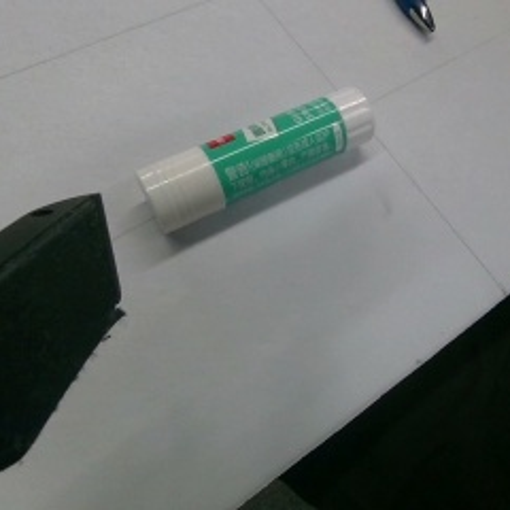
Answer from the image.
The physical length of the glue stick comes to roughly 3.7in.
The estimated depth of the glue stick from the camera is 6.6in.
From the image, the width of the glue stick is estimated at 0.9in.
